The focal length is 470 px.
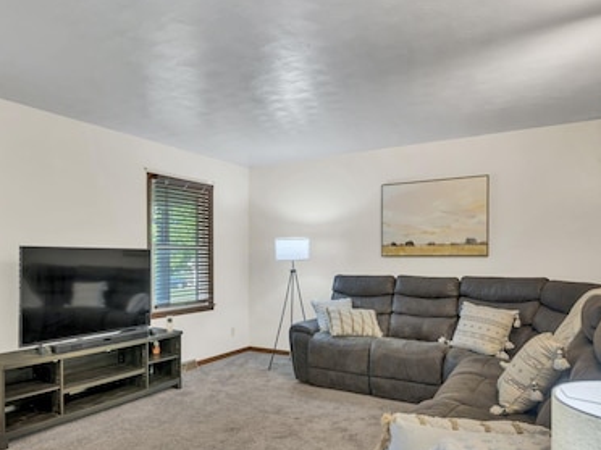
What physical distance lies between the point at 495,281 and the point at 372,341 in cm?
126

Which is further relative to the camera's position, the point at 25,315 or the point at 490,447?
the point at 25,315

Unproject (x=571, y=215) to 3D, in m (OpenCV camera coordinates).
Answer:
(2.44, -0.07, 4.59)

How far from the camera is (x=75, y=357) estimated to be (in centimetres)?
341

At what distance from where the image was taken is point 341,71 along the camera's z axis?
10.1ft

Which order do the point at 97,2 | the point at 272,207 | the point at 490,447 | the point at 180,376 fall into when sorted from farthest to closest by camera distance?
the point at 272,207
the point at 180,376
the point at 97,2
the point at 490,447

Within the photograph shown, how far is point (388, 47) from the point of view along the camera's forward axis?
2.77 meters

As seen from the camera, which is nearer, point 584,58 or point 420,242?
point 584,58

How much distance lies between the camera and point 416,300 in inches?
190

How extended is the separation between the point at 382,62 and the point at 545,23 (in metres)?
0.83

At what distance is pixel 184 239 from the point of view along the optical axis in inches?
200

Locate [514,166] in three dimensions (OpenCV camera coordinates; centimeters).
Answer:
(202, -54, 481)

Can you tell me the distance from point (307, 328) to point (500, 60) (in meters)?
2.81

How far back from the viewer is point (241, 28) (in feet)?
8.02

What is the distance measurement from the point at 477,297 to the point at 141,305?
3.12m

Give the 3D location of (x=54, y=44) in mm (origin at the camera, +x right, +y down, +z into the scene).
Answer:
(-1363, -991, 2529)

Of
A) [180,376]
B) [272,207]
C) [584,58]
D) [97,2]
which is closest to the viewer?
[97,2]

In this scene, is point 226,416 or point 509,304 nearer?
point 226,416

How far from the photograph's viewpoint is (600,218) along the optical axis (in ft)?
14.7

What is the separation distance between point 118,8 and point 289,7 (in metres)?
0.81

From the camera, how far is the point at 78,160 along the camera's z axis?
392 centimetres

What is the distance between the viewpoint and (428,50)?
9.32 ft

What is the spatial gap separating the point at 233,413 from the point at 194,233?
2.25m
